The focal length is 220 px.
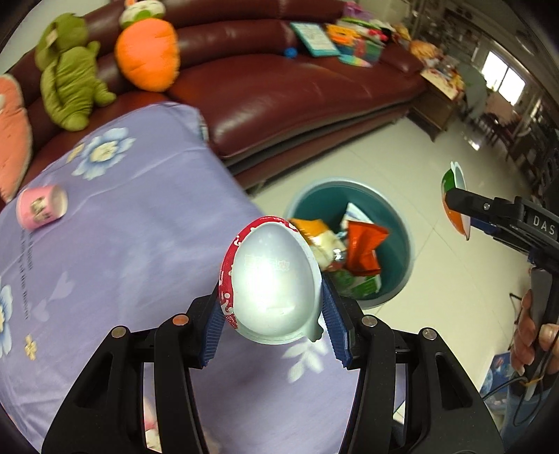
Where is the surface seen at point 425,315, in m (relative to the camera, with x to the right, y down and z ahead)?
(0.629, 0.365, 0.667)

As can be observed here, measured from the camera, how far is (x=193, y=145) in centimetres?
30.3

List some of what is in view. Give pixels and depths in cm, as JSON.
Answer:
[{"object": "sofa", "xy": [297, 87], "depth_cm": 56.9}]

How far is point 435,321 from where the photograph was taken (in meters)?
0.65

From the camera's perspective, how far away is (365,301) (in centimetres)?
26.5

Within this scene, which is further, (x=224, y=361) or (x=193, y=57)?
(x=193, y=57)

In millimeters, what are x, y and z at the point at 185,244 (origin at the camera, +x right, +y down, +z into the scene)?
(-95, 19, 220)

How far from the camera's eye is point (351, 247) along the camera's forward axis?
36.0 cm

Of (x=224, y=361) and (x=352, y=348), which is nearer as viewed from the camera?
(x=352, y=348)

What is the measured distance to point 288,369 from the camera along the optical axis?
168 mm

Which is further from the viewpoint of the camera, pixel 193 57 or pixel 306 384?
pixel 193 57

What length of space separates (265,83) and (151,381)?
74.8 centimetres

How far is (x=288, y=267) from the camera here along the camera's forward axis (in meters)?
0.12

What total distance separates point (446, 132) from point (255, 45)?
6.785ft

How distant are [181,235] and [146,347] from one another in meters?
0.18

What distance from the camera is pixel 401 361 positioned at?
59 millimetres

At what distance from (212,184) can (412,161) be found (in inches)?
54.24

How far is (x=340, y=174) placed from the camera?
0.99m
